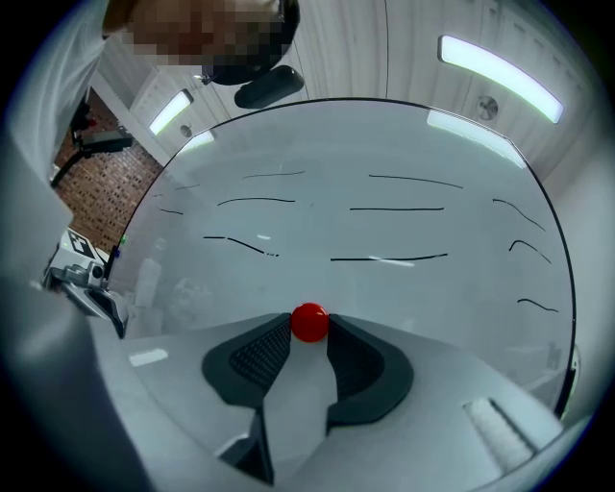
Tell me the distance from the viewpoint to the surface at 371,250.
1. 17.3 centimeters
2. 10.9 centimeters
1. 17.3 centimeters
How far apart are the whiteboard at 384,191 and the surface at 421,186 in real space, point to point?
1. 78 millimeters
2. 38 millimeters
1. 78 millimeters
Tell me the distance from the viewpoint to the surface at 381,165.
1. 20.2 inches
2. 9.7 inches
2. 9.7 inches
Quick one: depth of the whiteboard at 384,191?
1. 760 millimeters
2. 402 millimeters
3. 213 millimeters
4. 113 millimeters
3. 213 millimeters
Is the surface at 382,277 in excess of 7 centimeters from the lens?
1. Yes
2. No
1. Yes
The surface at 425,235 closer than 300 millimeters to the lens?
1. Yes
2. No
1. Yes
